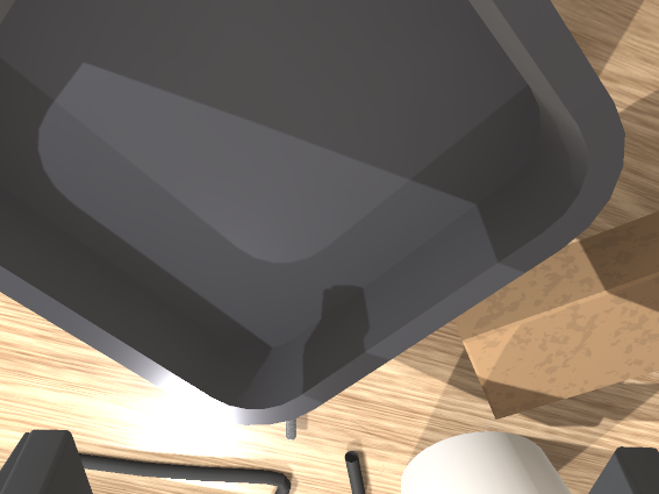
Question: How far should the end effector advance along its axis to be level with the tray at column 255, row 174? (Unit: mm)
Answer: 71 mm.

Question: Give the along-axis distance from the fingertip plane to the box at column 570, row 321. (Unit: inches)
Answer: 2.1 in.

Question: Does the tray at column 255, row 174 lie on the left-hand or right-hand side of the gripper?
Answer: Left.

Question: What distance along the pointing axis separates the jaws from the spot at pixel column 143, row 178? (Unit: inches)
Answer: 2.8 in.

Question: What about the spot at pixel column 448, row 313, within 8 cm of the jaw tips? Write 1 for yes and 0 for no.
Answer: 1

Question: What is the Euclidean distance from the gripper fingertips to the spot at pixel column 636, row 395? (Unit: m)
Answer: 0.156 m.

